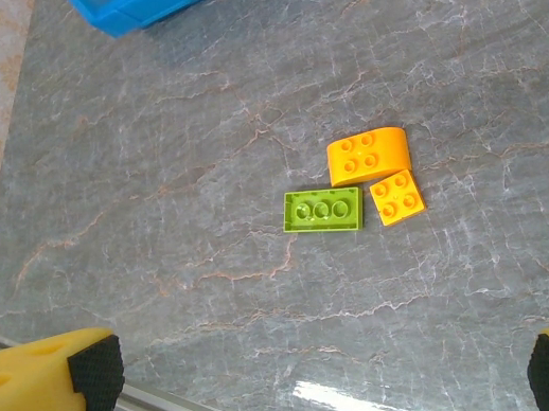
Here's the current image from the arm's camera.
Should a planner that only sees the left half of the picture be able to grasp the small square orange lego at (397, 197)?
No.
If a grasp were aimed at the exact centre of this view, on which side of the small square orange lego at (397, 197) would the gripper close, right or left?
Left.
